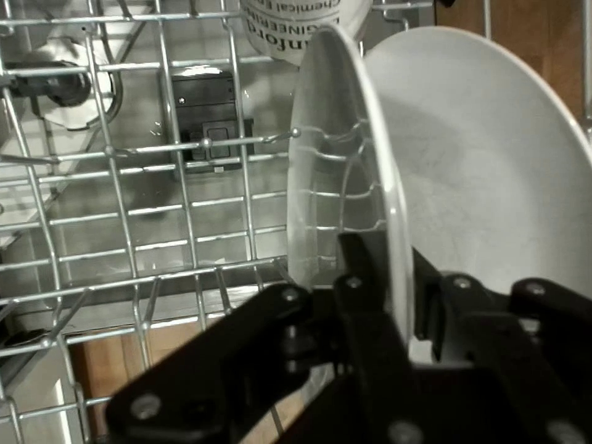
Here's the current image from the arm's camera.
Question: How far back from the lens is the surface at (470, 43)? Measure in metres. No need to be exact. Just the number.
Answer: 0.18

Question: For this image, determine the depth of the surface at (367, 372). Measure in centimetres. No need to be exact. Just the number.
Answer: 8

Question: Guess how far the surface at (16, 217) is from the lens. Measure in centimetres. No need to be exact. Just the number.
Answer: 31

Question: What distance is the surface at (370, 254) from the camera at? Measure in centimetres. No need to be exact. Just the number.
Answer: 15

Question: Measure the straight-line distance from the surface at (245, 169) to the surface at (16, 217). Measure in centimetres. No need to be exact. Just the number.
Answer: 16

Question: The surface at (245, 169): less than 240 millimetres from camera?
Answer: No.

